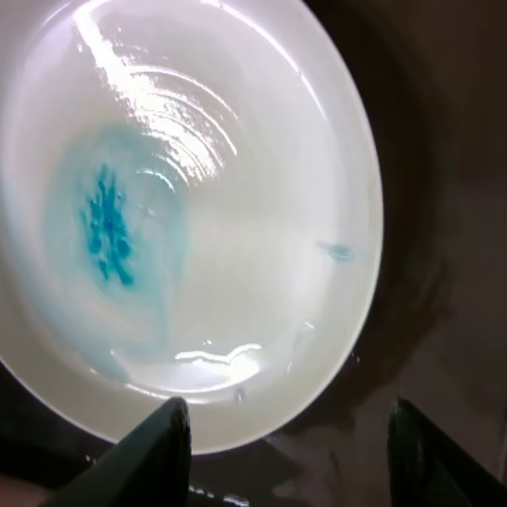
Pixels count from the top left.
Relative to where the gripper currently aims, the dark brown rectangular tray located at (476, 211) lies 5.8 cm right and 2.3 cm up.
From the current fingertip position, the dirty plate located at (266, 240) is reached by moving 0.8 cm left, 0.7 cm up and 7.9 cm forward.
